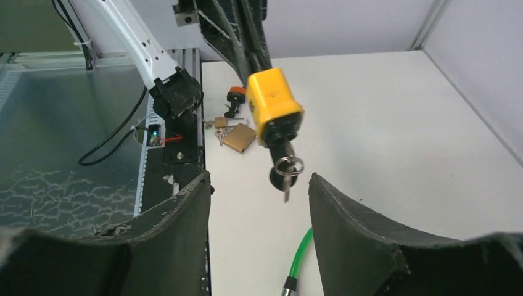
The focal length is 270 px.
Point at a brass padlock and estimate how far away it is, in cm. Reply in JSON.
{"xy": [238, 140], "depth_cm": 58.3}
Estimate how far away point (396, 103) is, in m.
0.700
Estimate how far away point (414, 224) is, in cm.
50.2
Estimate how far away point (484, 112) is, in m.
0.690
